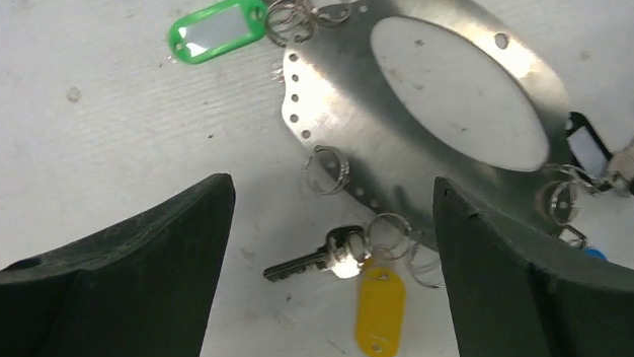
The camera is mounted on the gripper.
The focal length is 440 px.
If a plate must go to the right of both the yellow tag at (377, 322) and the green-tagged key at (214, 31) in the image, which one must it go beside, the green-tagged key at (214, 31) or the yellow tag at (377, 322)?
the yellow tag

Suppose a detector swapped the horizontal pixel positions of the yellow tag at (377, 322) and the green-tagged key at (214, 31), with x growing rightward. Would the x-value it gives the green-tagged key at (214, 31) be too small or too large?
too large

